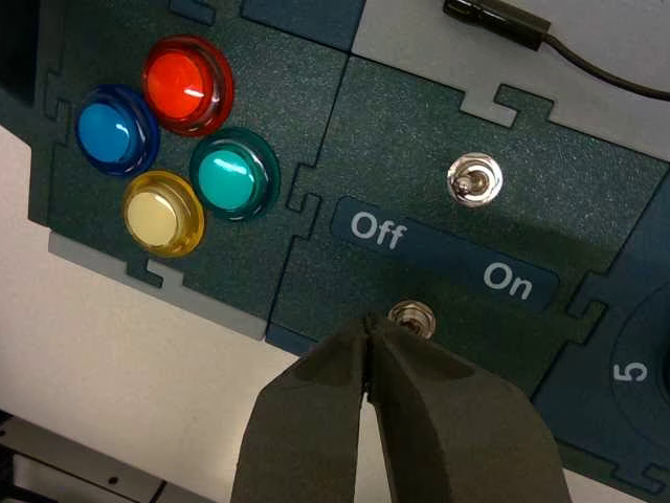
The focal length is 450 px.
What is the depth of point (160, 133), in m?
0.160
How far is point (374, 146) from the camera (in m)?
0.144
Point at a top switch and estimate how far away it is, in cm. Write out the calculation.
Position in the image: (473, 179)
Endpoints: (446, 180), (503, 180)
Size in pixels = 503 - 446 = 57 px
Real size ≈ 1.7 cm
Depth = focal length × real size / size in pixels = 450 × 1.7 / 57 = 13.4 cm
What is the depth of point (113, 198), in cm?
17.2
